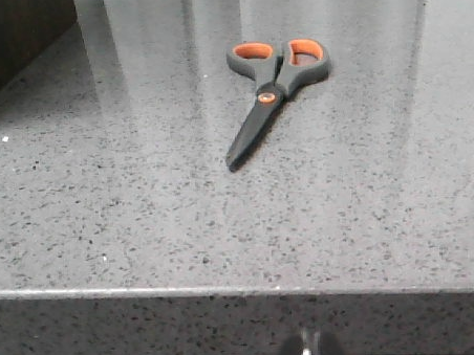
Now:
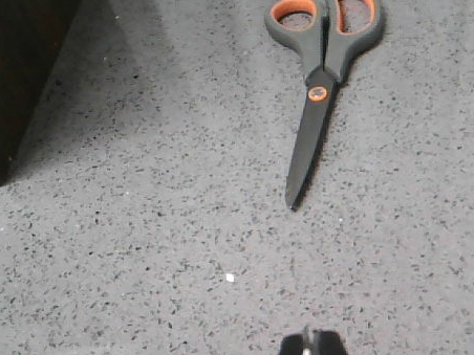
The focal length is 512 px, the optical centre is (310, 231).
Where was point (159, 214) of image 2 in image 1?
[99, 166]
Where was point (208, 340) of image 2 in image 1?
[128, 254]
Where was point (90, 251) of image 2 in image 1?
[21, 187]
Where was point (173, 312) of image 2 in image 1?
[96, 233]
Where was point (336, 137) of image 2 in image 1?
[279, 130]
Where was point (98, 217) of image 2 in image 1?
[36, 165]
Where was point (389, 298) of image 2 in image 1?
[315, 233]
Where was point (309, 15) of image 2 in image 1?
[267, 60]
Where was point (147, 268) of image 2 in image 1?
[77, 201]
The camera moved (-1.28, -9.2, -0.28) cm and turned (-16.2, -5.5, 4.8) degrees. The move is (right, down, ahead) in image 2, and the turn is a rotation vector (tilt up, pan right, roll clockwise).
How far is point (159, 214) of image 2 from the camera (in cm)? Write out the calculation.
In image 1: (99, 166)
Lens distortion: small
Without the rotation = (99, 166) rotated by (16.2, 5.5, -4.8) degrees = (130, 32)
Disparity in y = 32 - 214 = -182 px
Pixels from centre = 32 - 231 = -199 px
Depth = (focal length · move down - pixels from centre · move ahead) / disparity = (512 · (-9.2) - (-199) · (-0.28)) / (-182) = (-4710.4 - 55.72) / (-182) = -4766.12 / (-182) = 26.2 cm
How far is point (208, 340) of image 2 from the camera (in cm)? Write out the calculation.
In image 1: (128, 254)
Lens distortion: small
Without the rotation = (128, 254) rotated by (16.2, 5.5, -4.8) degrees = (175, 122)
Disparity in y = 122 - 340 = -218 px
Pixels from centre = 122 - 231 = -109 px
Depth = (focal length · move down - pixels from centre · move ahead) / disparity = (512 · (-9.2) - (-109) · (-0.28)) / (-218) = (-4710.4 - 30.52) / (-218) = -4740.92 / (-218) = 21.7 cm
